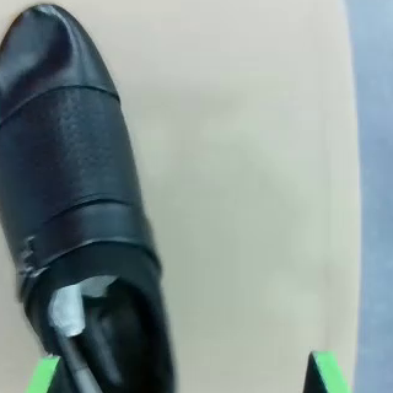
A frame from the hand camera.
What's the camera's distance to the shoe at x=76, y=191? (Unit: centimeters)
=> 22
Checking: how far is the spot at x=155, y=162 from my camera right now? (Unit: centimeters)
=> 30
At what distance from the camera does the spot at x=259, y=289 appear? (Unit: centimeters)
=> 33
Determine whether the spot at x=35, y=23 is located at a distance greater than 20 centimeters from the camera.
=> Yep
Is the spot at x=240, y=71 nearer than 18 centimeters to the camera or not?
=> Nope
